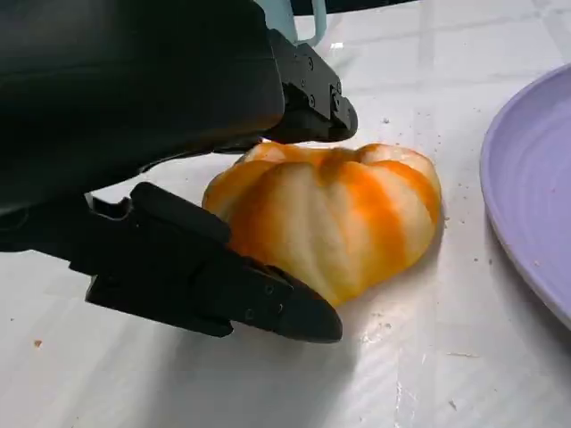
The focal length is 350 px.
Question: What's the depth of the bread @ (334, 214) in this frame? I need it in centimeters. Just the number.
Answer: 12.8

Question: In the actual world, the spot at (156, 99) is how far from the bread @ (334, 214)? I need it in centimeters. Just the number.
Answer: 7.9

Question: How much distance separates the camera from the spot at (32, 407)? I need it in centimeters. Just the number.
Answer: 14.9

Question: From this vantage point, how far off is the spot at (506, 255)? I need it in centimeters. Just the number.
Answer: 14.2

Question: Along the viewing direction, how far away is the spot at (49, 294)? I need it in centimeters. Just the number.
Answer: 19.4

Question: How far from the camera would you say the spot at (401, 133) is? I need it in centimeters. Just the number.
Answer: 21.3

